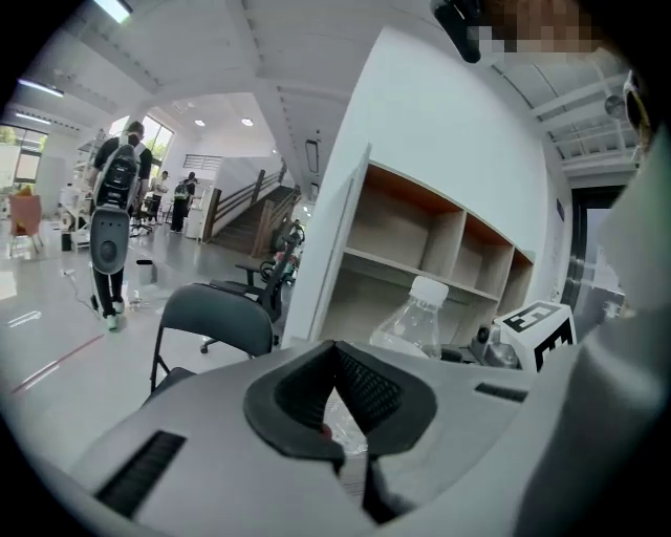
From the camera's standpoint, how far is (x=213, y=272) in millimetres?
2224

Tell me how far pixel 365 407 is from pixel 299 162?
445.7cm

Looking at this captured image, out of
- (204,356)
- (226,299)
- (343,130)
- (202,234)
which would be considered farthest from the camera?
(202,234)

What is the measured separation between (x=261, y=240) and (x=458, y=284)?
3.596 m

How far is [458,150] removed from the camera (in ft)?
1.467

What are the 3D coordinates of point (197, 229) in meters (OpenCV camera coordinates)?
(-3.359, -0.897, 3.119)

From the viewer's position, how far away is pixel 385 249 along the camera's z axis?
49.3 cm

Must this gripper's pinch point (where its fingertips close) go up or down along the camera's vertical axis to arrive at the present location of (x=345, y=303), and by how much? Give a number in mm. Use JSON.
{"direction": "down", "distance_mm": 72}

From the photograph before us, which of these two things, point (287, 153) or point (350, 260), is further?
point (287, 153)

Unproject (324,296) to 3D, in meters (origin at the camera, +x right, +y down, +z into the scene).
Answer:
(-0.024, 0.073, 0.373)

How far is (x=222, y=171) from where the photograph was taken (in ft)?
10.151

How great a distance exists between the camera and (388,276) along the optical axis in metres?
0.498

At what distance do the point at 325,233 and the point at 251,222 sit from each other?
14.392 ft

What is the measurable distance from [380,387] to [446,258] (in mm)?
459

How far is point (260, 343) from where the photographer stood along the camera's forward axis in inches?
19.48

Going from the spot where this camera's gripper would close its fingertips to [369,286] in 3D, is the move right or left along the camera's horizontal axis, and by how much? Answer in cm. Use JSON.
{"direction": "right", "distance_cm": 10.6}

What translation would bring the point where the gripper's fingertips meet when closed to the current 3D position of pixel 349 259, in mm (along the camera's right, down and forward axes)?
(37, -72, 364)

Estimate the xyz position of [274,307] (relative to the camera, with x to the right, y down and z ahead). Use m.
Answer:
(-0.481, 0.335, 1.190)

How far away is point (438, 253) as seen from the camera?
0.435 metres

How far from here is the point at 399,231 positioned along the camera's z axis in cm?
48.6

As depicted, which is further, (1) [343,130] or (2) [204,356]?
(2) [204,356]

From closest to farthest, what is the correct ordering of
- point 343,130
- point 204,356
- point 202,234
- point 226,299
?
point 343,130 < point 226,299 < point 204,356 < point 202,234

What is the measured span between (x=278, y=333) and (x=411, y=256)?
4.932 ft

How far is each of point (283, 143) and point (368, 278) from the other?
362.1cm

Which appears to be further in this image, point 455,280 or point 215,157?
point 215,157

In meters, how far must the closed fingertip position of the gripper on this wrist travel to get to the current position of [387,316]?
0.477

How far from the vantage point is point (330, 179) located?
0.459 m
